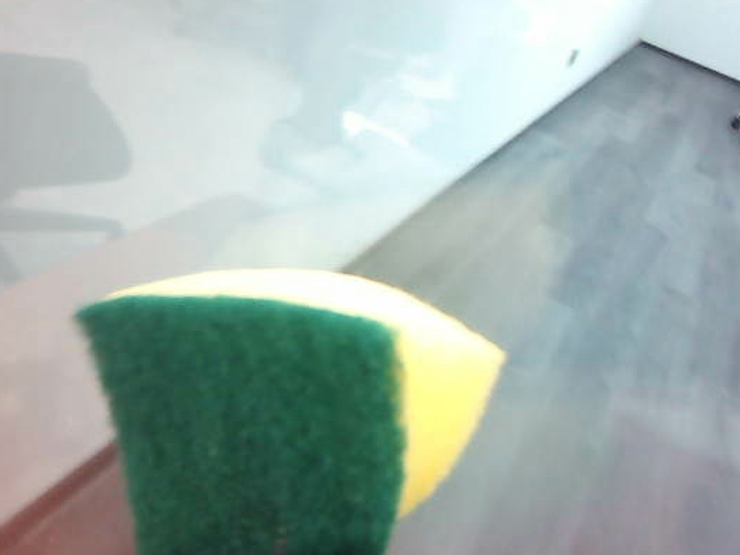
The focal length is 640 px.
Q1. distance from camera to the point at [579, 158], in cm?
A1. Close to 315.6 centimetres.

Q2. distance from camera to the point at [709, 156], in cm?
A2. 370.7 centimetres from the camera.

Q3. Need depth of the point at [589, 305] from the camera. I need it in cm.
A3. Estimated at 211.4 centimetres.

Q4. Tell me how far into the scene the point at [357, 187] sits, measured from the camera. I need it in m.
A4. Around 1.581 metres.

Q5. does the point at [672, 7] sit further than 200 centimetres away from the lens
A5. yes

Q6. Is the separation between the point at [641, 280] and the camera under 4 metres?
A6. yes

